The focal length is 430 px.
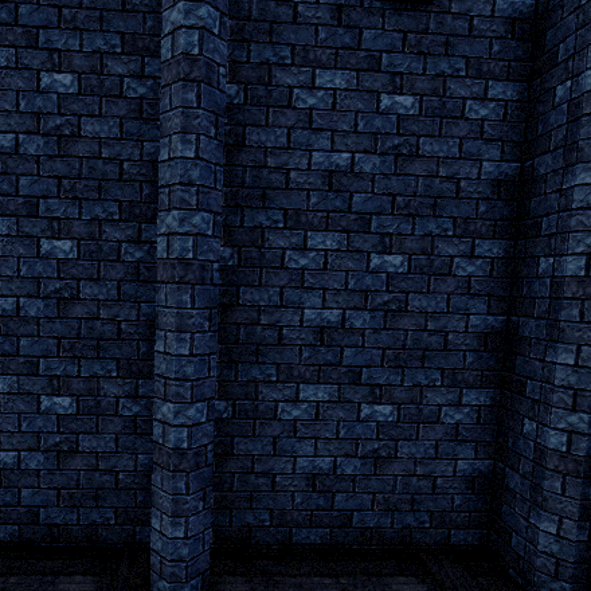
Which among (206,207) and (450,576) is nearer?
(206,207)

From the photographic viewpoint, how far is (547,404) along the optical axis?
13.2 ft

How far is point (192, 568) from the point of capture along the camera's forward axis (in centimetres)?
334

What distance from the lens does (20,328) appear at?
3813mm

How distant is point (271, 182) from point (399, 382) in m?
2.35

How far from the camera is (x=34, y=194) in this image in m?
3.82

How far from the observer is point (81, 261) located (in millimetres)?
3896

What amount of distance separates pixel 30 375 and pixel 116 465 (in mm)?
1209

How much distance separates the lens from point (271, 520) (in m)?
4.24

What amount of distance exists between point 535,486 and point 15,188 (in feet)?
18.1

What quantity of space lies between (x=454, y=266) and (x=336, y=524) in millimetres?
2874

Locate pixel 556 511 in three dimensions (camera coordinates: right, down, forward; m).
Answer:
(2.25, 1.89, 3.91)

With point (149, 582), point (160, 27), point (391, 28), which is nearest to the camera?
point (149, 582)

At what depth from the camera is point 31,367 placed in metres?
3.83

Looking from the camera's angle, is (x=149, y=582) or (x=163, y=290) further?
(x=149, y=582)

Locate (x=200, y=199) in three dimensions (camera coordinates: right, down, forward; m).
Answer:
(-0.74, -0.73, 3.28)

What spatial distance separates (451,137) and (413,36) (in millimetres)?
999

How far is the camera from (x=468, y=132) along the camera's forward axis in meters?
4.48

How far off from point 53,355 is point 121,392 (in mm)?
743

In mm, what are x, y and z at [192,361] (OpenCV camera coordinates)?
(-813, 526, 3266)

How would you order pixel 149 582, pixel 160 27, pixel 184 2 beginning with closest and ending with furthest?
pixel 184 2 < pixel 149 582 < pixel 160 27

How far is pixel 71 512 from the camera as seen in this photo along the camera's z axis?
391 centimetres

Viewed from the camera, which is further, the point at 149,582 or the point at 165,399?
the point at 149,582
